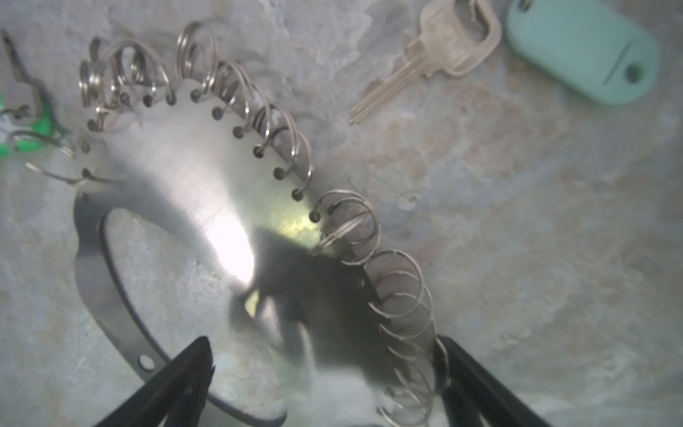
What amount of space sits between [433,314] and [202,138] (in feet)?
0.366

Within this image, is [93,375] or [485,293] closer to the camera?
[485,293]

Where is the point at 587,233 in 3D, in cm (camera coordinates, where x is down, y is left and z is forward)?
(0.7, -9.6, 8.8)

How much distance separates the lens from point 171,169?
0.092 m

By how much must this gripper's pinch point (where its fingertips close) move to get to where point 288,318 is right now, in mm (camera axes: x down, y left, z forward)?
(-11, 16, 2)

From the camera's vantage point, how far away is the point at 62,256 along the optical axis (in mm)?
109

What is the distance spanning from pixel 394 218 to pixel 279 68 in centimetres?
6.9

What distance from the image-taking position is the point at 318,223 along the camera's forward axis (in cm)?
9.0

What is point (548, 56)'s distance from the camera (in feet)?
0.263

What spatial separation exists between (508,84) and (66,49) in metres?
0.167

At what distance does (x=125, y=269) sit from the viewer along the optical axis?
0.107 metres

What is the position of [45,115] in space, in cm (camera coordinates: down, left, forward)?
(-3.8, 11.5, 9.8)

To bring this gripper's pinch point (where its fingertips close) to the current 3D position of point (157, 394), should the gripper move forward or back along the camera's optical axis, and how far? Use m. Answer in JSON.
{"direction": "back", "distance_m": 0.028}

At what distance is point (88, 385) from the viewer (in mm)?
120

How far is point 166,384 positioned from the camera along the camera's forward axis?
0.229 ft

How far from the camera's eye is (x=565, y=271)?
91mm

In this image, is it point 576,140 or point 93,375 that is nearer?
point 576,140

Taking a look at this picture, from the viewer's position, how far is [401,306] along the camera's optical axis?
0.099 metres

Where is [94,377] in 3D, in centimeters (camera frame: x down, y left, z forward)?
(7.6, 11.5, 11.9)

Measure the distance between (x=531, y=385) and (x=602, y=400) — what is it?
28 millimetres

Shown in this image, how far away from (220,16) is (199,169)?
53 mm

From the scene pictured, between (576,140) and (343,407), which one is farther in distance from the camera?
(343,407)

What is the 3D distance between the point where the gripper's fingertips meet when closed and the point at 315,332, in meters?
0.008

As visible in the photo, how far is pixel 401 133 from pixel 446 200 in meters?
0.029

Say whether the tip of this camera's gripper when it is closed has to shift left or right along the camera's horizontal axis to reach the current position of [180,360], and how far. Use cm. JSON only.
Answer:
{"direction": "left", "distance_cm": 4.9}
